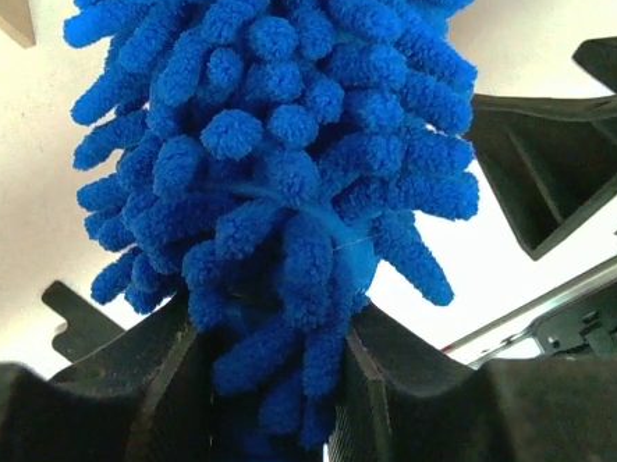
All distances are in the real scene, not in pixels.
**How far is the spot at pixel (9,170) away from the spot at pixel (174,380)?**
roughly 46.2 cm

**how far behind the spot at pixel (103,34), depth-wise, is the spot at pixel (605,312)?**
Estimated 32.4 cm.

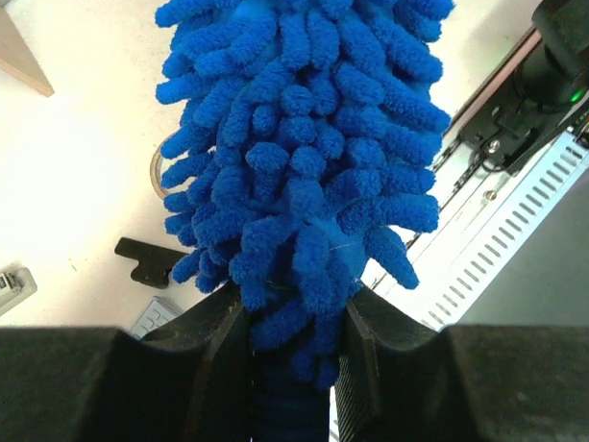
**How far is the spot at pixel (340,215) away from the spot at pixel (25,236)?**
roughly 47.1 cm

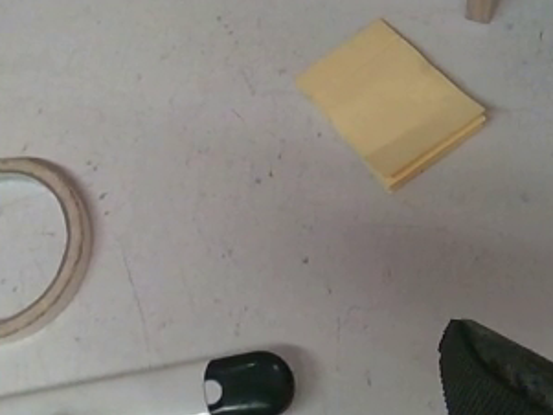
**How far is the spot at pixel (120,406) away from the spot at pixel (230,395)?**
roughly 4.7 cm

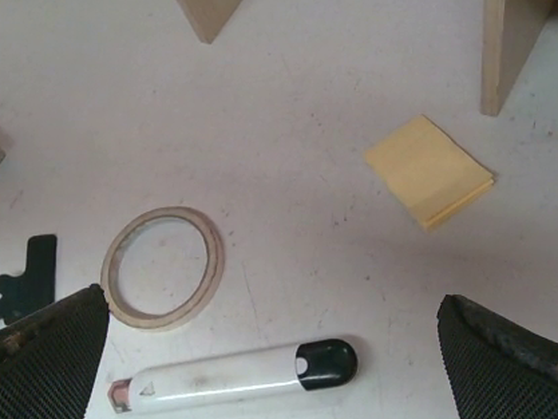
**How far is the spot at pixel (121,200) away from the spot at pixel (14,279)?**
roughly 10.0 cm

